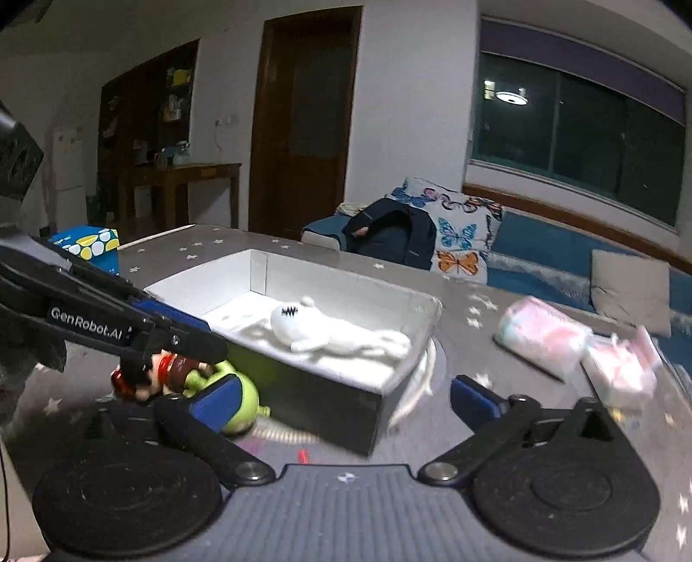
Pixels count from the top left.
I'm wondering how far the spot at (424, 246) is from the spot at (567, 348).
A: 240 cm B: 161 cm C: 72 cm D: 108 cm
D

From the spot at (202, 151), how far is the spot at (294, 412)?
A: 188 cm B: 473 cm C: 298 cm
C

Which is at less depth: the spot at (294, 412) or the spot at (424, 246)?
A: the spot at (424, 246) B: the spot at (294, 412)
B

